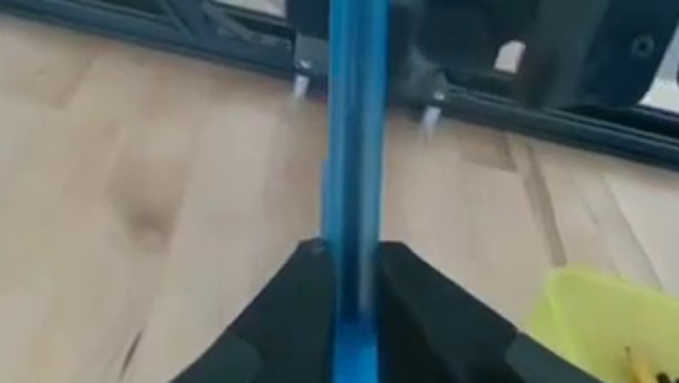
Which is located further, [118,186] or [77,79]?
[77,79]

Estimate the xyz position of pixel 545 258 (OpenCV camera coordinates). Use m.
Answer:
(0.133, 0.043, 0.453)

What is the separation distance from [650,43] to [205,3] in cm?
43.2

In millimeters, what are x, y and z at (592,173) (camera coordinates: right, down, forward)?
(201, -15, 559)

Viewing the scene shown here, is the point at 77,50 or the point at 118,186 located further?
the point at 77,50

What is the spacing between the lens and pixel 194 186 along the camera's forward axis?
41.2 centimetres

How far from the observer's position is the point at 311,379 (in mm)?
64

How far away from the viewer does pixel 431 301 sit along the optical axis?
3.28 inches

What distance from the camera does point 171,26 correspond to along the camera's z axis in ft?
1.713

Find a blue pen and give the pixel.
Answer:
(356, 39)

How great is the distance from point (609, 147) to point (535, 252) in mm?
183

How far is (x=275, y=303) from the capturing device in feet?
0.265

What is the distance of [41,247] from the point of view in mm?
341

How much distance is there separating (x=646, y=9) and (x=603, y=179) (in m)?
0.423

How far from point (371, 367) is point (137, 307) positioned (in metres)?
0.254

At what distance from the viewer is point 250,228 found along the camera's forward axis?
1.299 feet

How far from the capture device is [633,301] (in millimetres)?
378
